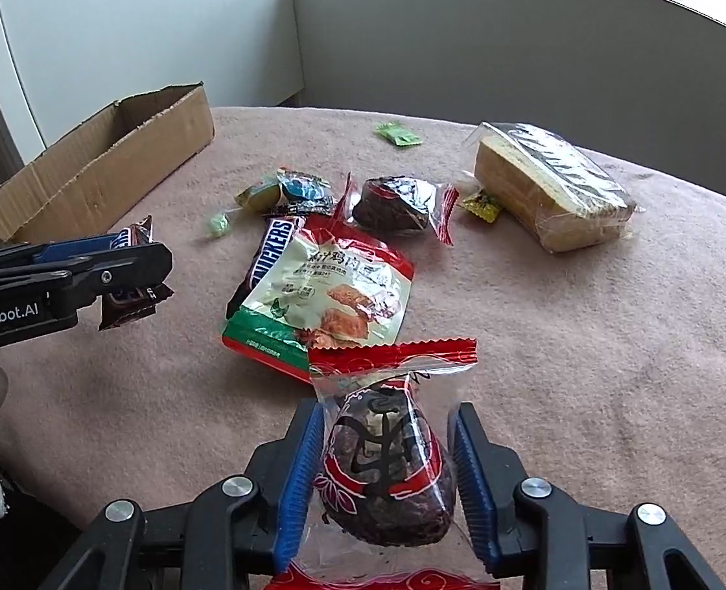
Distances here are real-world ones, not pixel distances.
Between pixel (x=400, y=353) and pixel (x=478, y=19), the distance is 76.4 centimeters.
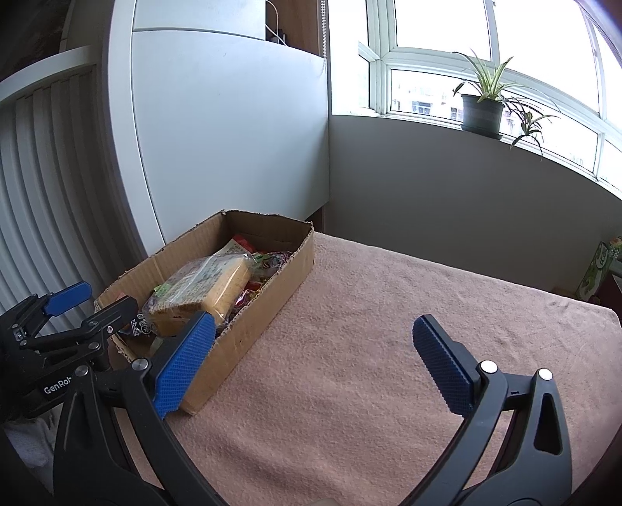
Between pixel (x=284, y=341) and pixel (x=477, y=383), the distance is 20.6 centimeters.
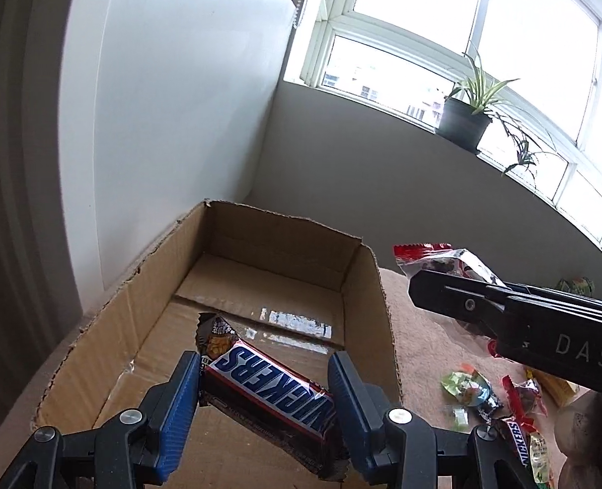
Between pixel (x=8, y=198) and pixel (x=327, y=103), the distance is 70.6 centimeters.
